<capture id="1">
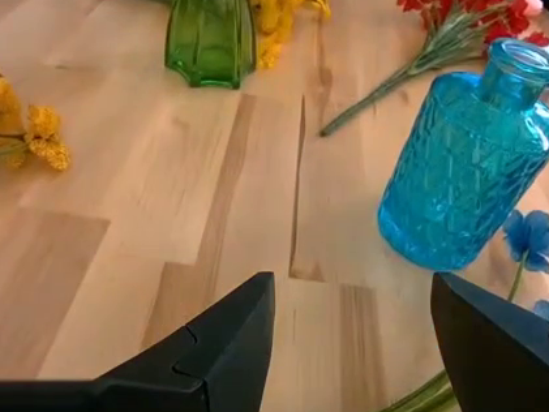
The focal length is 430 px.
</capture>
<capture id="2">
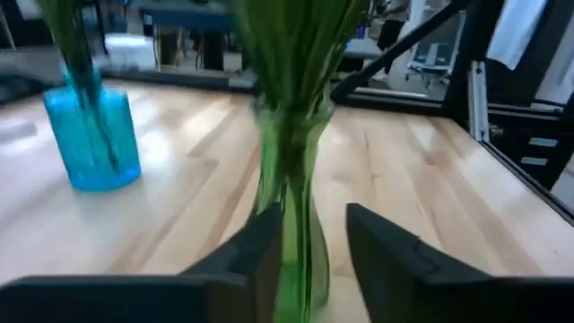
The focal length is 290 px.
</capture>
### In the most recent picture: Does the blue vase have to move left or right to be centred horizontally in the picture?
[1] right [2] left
[1]

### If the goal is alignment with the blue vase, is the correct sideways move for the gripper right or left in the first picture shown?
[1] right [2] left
[1]

